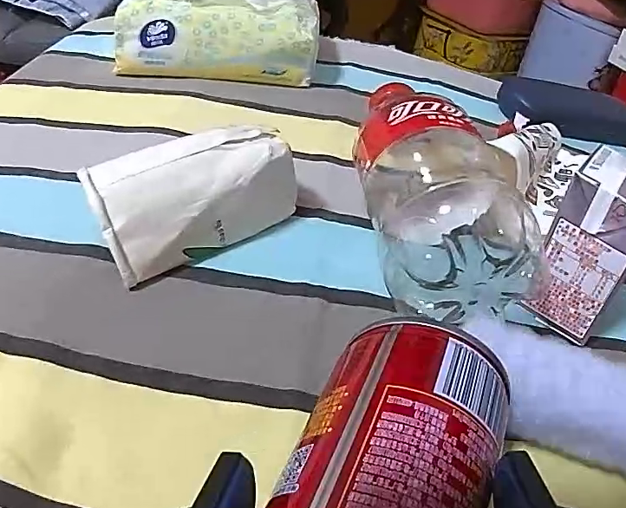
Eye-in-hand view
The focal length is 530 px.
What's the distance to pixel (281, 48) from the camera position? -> Approximately 31.8 centimetres.
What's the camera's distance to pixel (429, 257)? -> Approximately 16.7 centimetres.
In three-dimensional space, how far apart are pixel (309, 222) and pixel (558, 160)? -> Approximately 15.6 centimetres.
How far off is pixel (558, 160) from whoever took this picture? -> Approximately 28.2 centimetres.
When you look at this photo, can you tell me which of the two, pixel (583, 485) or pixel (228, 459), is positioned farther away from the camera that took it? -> Pixel (583, 485).
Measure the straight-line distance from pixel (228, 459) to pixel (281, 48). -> Approximately 27.5 centimetres.
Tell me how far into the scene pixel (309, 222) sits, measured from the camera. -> Approximately 23.4 centimetres.
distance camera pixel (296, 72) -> Approximately 33.4 centimetres.
